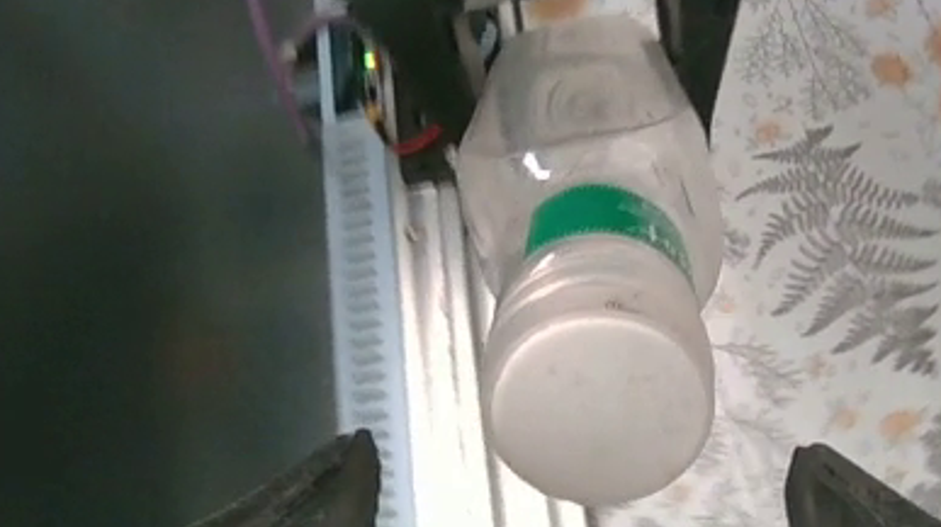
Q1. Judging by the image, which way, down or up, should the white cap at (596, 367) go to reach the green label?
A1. Up

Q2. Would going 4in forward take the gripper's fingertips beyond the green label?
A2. Yes

